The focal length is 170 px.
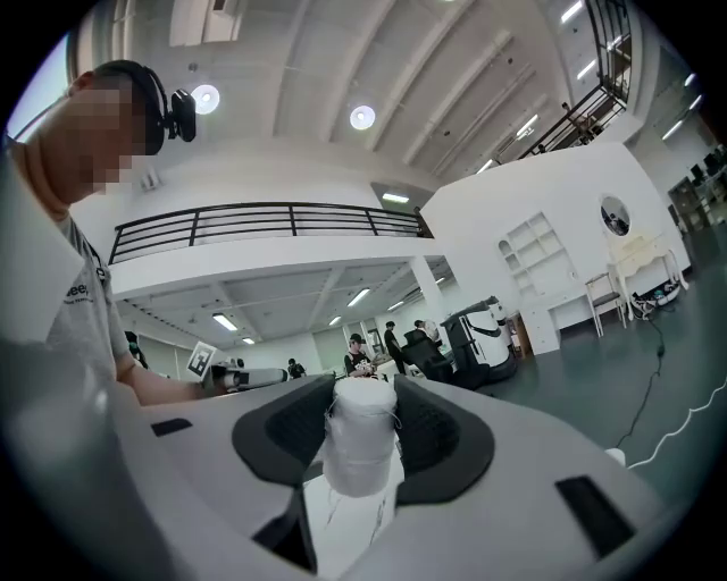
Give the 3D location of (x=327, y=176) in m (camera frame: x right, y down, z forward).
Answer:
(-0.816, -2.488, 3.274)

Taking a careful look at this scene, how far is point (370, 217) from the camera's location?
126.76 inches

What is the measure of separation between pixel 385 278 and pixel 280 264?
2966 mm

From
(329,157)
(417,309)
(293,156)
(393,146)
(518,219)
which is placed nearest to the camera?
(518,219)

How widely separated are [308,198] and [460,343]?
348.5cm

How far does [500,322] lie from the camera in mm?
2194

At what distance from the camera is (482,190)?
2456 mm

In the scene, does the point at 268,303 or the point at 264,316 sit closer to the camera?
the point at 268,303

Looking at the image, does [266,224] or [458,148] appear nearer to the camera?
[266,224]

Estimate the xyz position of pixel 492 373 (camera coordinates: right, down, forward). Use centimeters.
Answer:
(155.9, 102.3, 169.5)

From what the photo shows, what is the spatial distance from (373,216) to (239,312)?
3.45 meters

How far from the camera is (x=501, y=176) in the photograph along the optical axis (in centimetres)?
210.0

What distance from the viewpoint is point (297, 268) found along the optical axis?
2195mm

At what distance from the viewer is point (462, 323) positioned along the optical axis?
2.06 metres

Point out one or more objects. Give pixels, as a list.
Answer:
- small white wrapped cylinder (361,441)

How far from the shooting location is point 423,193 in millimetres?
4932

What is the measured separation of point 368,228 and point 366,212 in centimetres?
41.8

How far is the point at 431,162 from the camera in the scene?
16.683 ft
